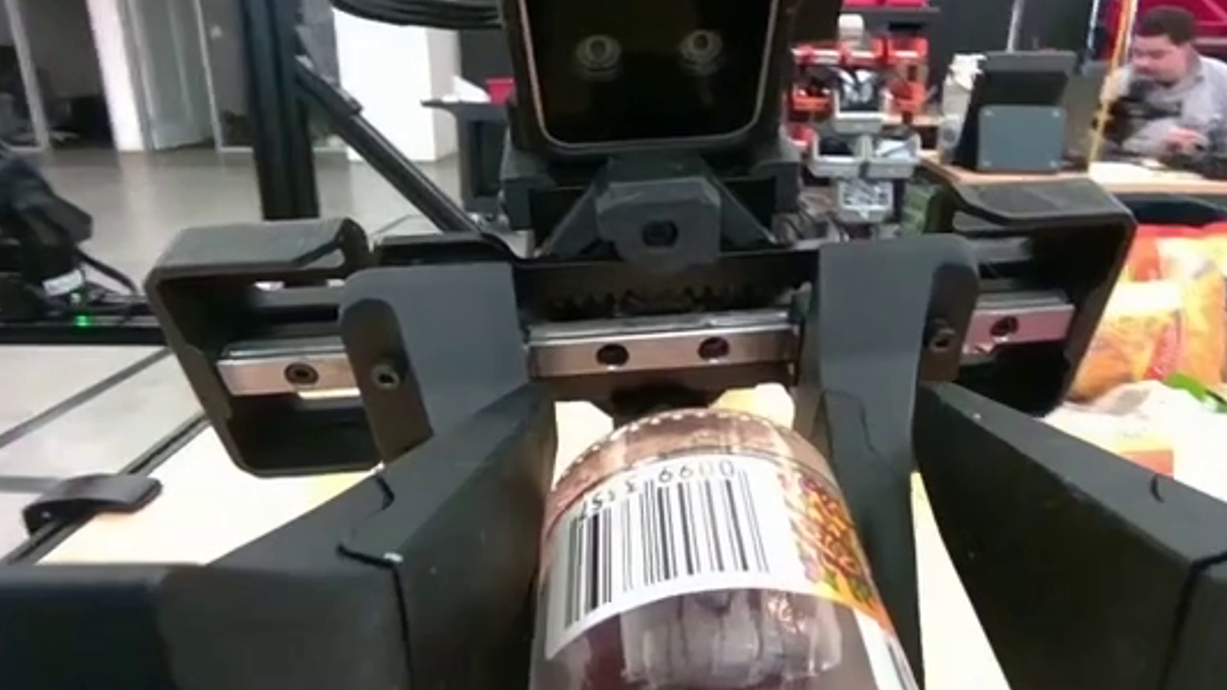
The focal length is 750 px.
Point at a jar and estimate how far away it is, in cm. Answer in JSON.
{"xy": [706, 580], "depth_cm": 7.3}
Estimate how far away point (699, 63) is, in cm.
13.8
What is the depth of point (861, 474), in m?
0.112
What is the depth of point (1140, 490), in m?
0.071
